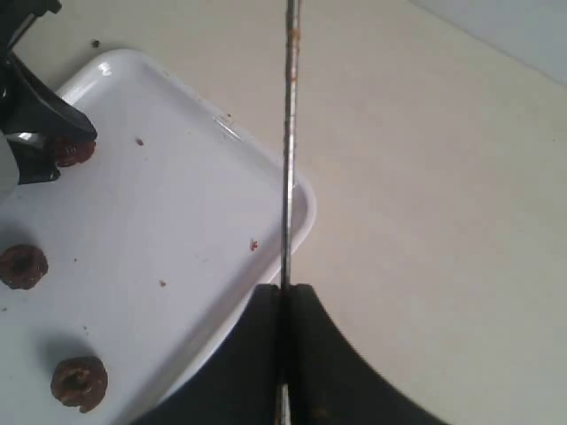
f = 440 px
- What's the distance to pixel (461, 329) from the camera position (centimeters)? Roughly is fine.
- 27 centimeters.
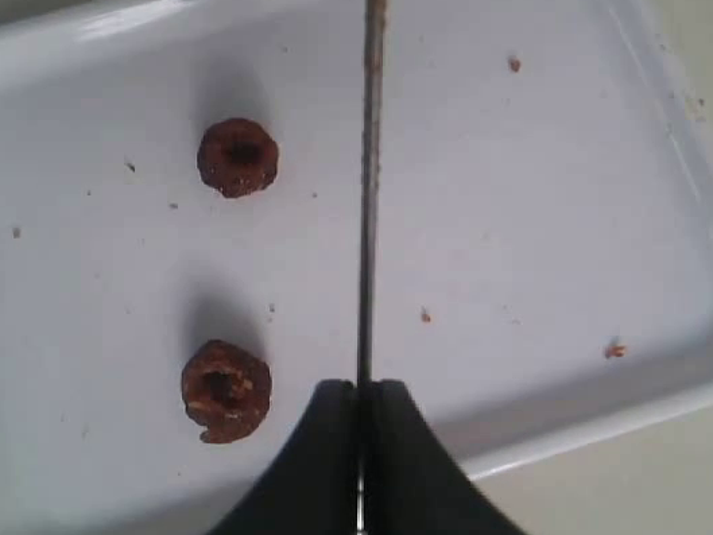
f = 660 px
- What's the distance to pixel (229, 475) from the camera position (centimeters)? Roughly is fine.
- 21 centimeters.
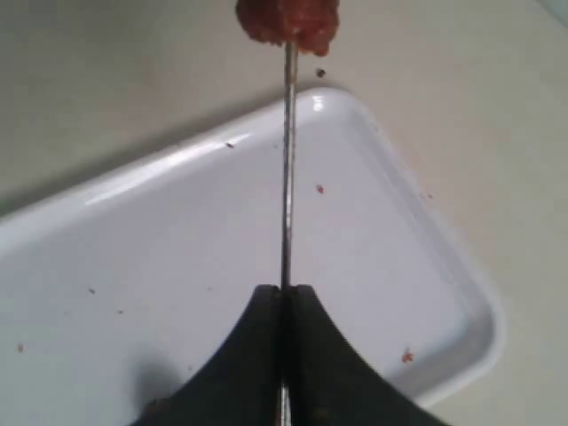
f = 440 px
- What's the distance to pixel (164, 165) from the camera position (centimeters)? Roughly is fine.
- 27 centimeters.
